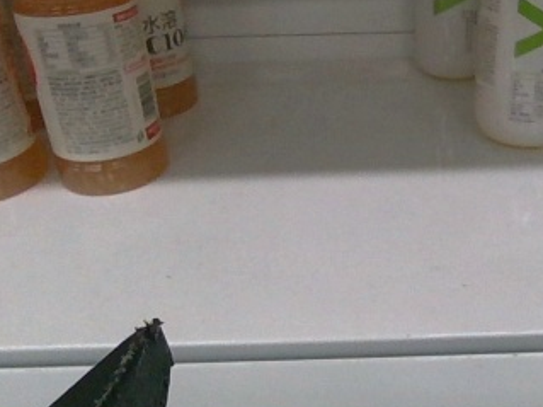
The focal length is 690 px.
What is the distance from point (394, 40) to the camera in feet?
1.80

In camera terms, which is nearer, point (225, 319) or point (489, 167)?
point (225, 319)

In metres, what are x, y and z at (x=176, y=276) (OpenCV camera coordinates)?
(-0.046, 0.036, 0.348)

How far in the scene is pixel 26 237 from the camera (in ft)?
1.28

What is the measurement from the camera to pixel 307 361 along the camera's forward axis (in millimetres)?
295

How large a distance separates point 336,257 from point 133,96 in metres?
0.15

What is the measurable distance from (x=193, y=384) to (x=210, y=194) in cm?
13.2

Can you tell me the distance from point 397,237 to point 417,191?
48mm

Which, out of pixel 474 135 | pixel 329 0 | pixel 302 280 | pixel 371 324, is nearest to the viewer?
pixel 371 324

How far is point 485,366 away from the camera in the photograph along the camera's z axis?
285 mm

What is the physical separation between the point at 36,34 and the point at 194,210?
0.12m

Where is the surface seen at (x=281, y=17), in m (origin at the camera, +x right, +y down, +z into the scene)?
(0.009, -0.148, 0.551)

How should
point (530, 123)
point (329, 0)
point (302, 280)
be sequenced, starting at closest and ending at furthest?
point (302, 280), point (530, 123), point (329, 0)

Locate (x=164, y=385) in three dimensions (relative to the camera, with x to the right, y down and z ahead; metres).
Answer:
(-0.015, 0.027, 0.103)

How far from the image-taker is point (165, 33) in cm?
47.3

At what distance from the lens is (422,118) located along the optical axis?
1.533 feet

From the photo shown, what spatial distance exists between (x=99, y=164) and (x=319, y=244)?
136 mm

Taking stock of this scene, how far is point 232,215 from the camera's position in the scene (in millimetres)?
389

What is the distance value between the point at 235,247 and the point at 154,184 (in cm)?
8.6

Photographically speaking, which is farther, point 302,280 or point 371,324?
point 302,280

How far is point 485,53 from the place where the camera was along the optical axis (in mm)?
394

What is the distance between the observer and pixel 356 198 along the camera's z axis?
15.32 inches

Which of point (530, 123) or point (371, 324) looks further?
point (530, 123)
